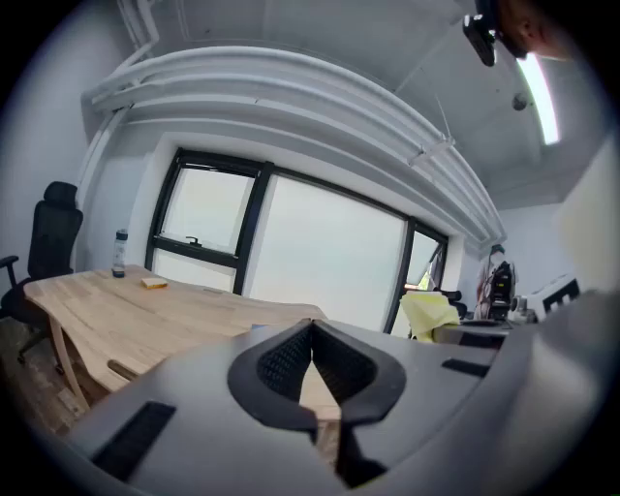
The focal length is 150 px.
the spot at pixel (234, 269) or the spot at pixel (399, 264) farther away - the spot at pixel (399, 264)
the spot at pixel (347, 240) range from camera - 1.41 meters
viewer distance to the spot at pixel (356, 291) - 1.44 meters
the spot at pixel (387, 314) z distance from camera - 1.50 meters
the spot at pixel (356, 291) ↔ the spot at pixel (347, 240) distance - 0.54 meters
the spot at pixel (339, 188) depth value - 1.33 meters
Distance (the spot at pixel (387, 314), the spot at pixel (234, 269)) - 1.68 meters
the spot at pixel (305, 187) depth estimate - 1.31 meters
